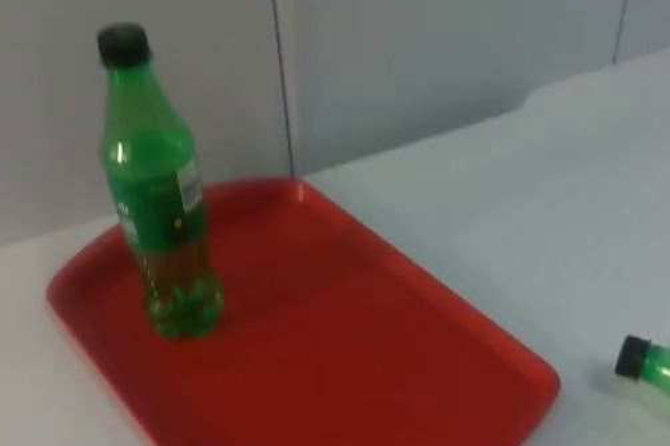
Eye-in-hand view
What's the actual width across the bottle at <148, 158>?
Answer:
That'd be about 5.7cm.
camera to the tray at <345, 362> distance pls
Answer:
61.3cm from the camera.
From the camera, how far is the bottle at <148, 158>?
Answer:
Roughly 52.2cm from the viewpoint.
